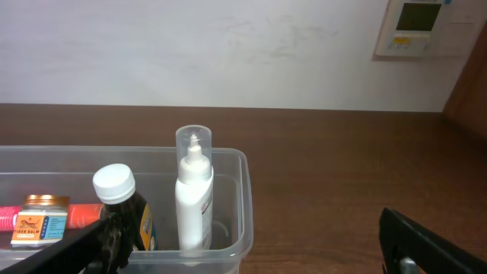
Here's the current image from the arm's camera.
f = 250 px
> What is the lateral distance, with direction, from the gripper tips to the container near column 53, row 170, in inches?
Should be 8.4 inches to the left.
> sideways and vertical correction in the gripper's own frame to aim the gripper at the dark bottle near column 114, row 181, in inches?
You'd move 4.0 inches to the left and 1.7 inches down.
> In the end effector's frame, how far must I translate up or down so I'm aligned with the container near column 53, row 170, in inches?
The gripper's vertical error to the container near column 53, row 170, expressed in its own frame, is 3.1 inches down.
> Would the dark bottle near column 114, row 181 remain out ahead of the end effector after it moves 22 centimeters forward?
No
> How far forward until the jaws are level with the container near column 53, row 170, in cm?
Something like 16.2 centimeters.
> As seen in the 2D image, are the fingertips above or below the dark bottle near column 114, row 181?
In the 2D image, the fingertips are below the dark bottle near column 114, row 181.
